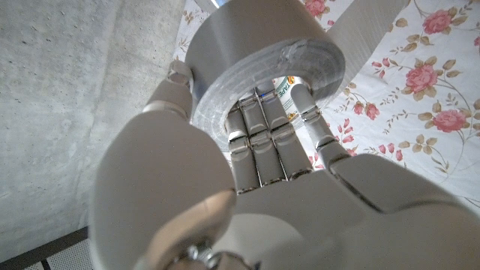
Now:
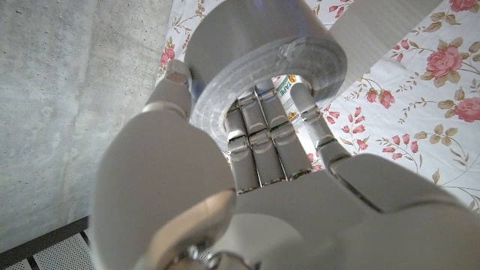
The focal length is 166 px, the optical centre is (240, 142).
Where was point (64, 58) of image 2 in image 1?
[84, 77]
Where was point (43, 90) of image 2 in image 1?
[64, 105]
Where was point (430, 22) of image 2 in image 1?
[407, 43]
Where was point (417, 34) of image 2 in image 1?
[396, 54]
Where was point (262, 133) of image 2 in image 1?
moved
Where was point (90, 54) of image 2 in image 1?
[105, 72]
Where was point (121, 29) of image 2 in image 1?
[133, 50]
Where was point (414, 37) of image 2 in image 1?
[393, 56]
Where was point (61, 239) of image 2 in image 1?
[73, 243]
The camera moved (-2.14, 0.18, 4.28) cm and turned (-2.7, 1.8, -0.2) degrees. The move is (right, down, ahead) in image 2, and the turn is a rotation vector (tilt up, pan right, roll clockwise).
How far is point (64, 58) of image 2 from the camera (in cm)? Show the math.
Match in image 1: (84, 77)
Lens distortion: small, but non-square pixels can throw off triangulation
Depth by eye ≈ 62.6 cm
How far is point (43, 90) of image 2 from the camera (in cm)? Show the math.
Match in image 1: (64, 105)
Lens distortion: small
With the camera's turn undone = (64, 105) rotated by (2.7, -1.8, 0.2) degrees = (50, 95)
Parallax in x = 50 - 43 = 7 px, too small to triangulate
Depth by eye ≈ 62.8 cm
